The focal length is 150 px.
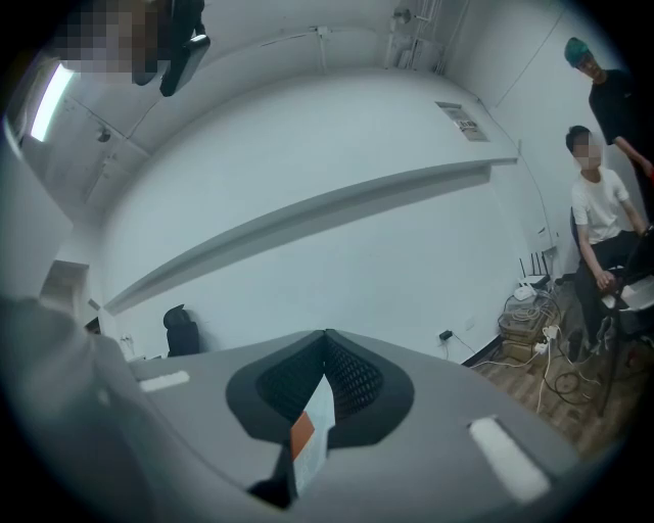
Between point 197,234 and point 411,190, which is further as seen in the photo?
point 411,190

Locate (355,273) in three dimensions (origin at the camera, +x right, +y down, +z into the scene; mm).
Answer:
(167, 89, 924)

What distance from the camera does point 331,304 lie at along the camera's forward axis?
909 mm

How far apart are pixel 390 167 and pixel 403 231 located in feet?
1.36

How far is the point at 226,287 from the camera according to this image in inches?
37.25

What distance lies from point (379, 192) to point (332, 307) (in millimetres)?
820

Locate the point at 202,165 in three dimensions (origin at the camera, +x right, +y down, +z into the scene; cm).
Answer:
(-98.7, -73.4, 91.6)

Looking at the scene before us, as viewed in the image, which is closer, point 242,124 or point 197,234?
point 197,234

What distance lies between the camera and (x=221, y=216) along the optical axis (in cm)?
85.0

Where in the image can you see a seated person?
[600, 215]

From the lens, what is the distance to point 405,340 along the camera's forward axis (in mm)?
872

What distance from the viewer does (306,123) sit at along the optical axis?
909mm

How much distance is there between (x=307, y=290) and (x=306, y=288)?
14mm

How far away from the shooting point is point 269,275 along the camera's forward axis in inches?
37.15

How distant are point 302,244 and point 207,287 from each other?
2.546ft

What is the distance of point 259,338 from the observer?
0.90 metres

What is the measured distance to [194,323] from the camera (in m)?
0.80
